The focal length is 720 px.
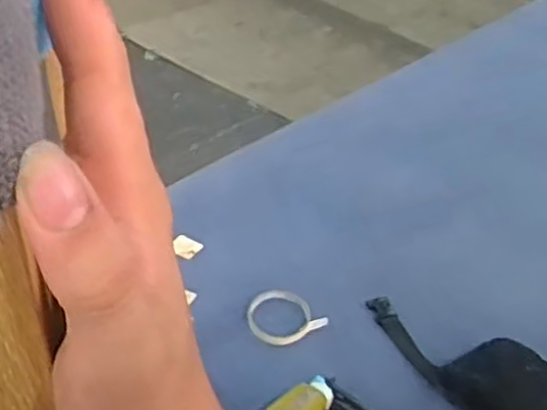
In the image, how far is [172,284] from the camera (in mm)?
214

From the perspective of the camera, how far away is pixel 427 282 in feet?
3.891

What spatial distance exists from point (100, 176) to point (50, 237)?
4.9 centimetres

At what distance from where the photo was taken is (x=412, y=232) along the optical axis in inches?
47.49

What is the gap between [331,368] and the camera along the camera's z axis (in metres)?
0.927

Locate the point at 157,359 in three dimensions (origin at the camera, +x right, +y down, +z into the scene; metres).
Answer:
(-0.031, 0.041, 0.186)

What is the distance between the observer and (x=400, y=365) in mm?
950

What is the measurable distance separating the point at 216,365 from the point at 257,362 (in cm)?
5.4

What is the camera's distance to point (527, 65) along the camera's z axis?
1545 mm

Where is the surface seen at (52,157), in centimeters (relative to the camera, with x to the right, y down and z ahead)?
(-5.0, -1.1, 15.7)

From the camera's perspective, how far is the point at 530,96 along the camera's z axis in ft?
5.209

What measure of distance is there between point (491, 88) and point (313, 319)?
2.748 ft

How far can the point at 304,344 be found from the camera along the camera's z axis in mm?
962

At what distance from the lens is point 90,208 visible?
163 millimetres

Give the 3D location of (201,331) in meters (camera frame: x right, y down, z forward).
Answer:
(-0.100, 0.174, 0.980)
